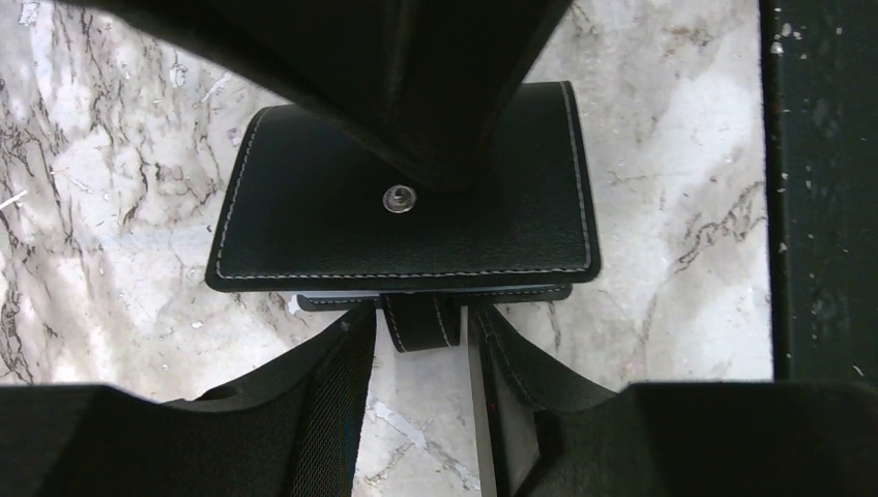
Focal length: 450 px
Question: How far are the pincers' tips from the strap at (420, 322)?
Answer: It's 0.5 centimeters.

